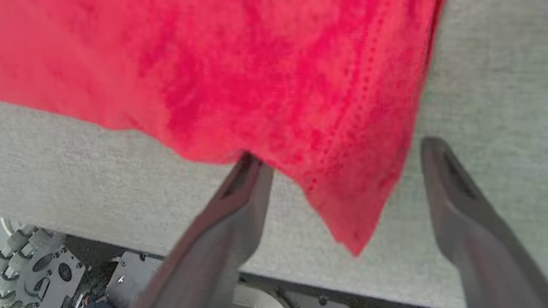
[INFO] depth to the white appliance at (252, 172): can't see any white appliance
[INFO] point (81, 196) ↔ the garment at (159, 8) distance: 11.4 centimetres
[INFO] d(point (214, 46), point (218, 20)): 0.8 centimetres
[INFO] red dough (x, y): not in this picture
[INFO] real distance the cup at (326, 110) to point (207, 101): no cup in view
